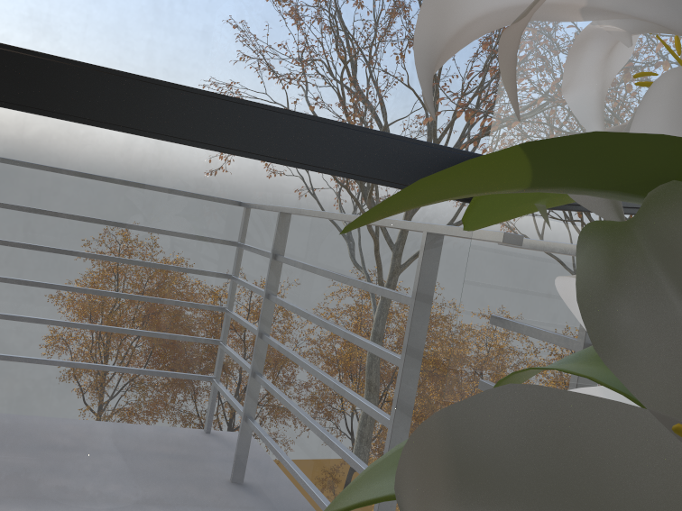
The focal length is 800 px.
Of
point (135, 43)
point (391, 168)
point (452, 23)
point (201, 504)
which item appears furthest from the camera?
point (201, 504)

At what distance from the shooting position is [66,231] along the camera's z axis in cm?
348

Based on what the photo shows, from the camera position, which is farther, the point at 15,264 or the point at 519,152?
the point at 15,264

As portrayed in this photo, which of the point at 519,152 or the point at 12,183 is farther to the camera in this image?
the point at 12,183

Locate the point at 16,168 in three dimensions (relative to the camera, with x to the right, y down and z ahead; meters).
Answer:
(-1.38, -0.37, 3.36)

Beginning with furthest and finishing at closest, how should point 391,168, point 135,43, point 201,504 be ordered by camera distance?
point 201,504 > point 135,43 > point 391,168

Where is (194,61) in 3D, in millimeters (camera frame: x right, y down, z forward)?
(-703, -930, 3790)

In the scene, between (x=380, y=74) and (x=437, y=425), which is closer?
(x=437, y=425)

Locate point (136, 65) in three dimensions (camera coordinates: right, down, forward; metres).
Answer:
(-0.94, -0.88, 3.63)

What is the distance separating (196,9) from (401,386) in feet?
11.9

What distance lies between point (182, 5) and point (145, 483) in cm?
416

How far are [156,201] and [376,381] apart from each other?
20324 mm

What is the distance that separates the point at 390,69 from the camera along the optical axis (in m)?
4.09

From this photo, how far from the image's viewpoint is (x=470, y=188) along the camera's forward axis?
219mm

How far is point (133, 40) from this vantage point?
142 inches

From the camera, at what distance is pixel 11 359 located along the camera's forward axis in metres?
6.28

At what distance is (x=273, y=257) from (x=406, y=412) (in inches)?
70.0

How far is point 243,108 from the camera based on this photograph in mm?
1310

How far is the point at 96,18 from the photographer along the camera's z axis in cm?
352

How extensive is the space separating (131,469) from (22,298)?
3.56m

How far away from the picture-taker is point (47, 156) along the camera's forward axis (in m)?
3.48

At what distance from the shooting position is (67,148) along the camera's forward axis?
356 cm

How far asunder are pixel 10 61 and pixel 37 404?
98.5 inches
